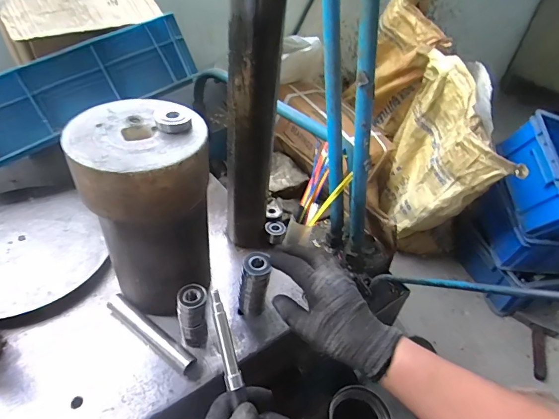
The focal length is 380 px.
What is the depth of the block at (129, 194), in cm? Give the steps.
Opposite edges: (98, 104), (174, 315)
Actual span ≈ 28.1 cm
Span in pixels = sqrt((174 - 98)^2 + (315 - 104)^2) = 224 px
Depth = focal length * actual span / span in pixels = 380 * 28.1 / 224 = 47.7 cm
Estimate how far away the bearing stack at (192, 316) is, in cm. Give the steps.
Opposite edges: (192, 283), (192, 348)
Actual span ≈ 8.2 cm
Span in pixels = 348 - 283 = 65 px
Depth = focal length * actual span / span in pixels = 380 * 8.2 / 65 = 47.9 cm
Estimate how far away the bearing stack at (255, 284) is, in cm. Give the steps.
Opposite edges: (259, 252), (250, 316)
Actual span ≈ 8.9 cm
Span in pixels = sqrt((259 - 250)^2 + (316 - 252)^2) = 65 px
Depth = focal length * actual span / span in pixels = 380 * 8.9 / 65 = 52.0 cm
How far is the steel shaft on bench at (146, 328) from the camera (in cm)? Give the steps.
Opposite edges: (110, 298), (188, 366)
Actual span ≈ 13.7 cm
Span in pixels = sqrt((188 - 110)^2 + (366 - 298)^2) = 103 px
Depth = focal length * actual span / span in pixels = 380 * 13.7 / 103 = 50.5 cm
